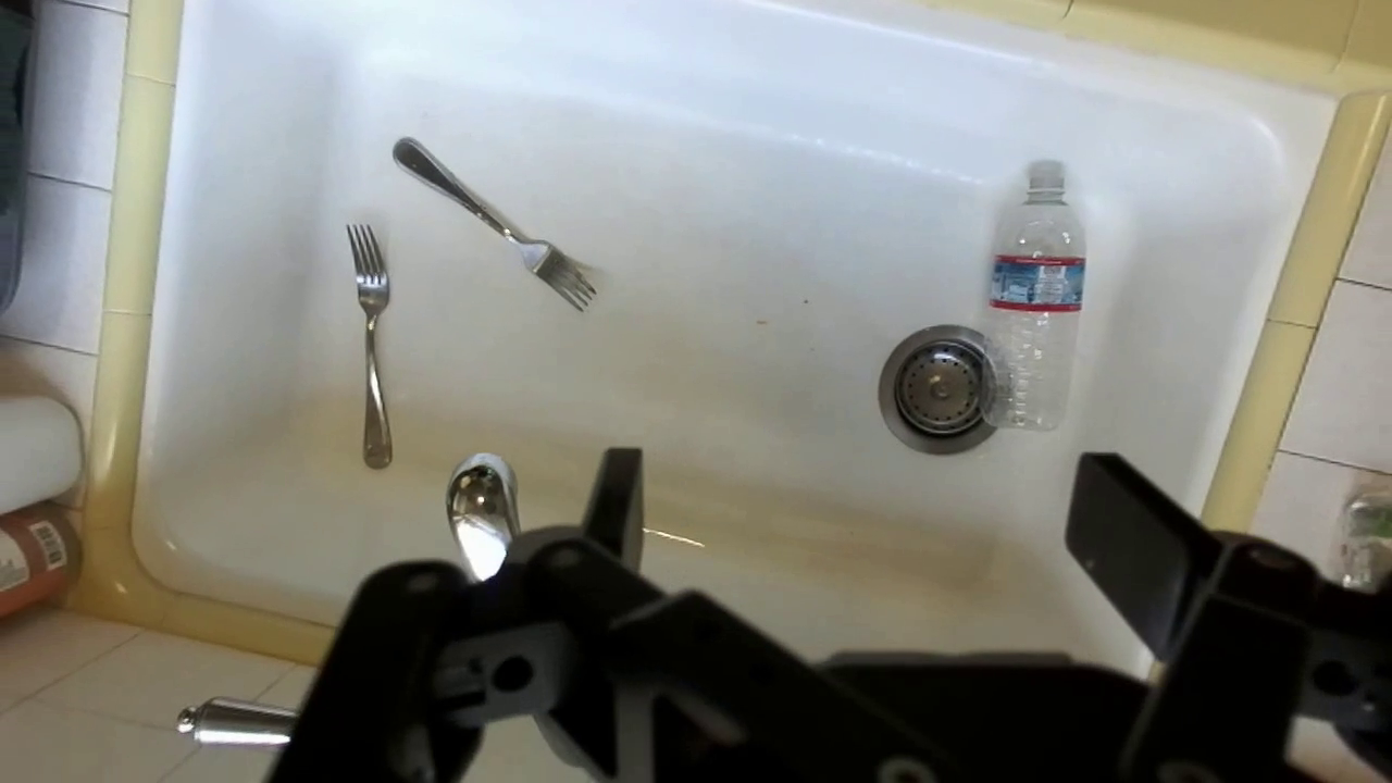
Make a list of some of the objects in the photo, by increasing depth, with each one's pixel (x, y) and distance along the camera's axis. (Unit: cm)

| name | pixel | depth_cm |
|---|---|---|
| chrome faucet | [482, 492] | 32.4 |
| silver faucet handle | [219, 720] | 34.9 |
| white paper towel roll | [40, 449] | 51.8 |
| orange bottle | [40, 554] | 52.2 |
| clear plastic bottle | [1034, 314] | 63.1 |
| silver fork | [543, 259] | 68.3 |
| silver fork | [372, 278] | 68.5 |
| metal sink strainer | [936, 385] | 68.7 |
| white sink | [399, 246] | 68.9 |

